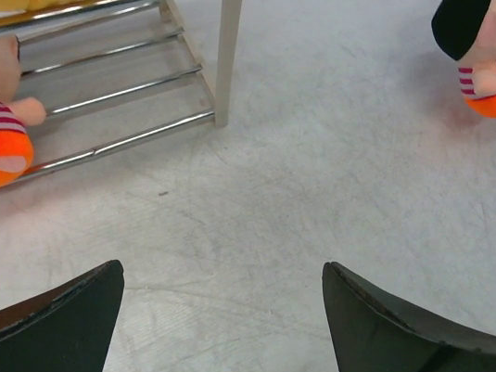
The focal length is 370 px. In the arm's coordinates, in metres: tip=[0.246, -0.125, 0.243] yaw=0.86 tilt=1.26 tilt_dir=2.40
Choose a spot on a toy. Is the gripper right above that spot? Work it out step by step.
Toy: pixel (486, 34)
Where the gripper would land: (209, 326)
Offset right in the image ≈ 0.255 m
Offset up in the image ≈ 0.267 m
Image right, in the arm's axes = (cos(yaw), sin(yaw)) = (cos(0.86), sin(0.86)) = (0.652, 0.758)
Image up, in the arm's axes = (-sin(yaw), cos(yaw)) = (-0.758, 0.652)
Move = offset right × image right + offset up × image up = 0.255 × (0.652, 0.758) + 0.267 × (-0.758, 0.652) = (-0.036, 0.367) m
Goal = tip + move = (0.246, -0.125) + (-0.036, 0.367) = (0.210, 0.242) m
Distance to move = √((-0.036)² + 0.367²) = 0.369 m
Lined up (within 0.02 m)? 0.369 ≥ 0.02, so no
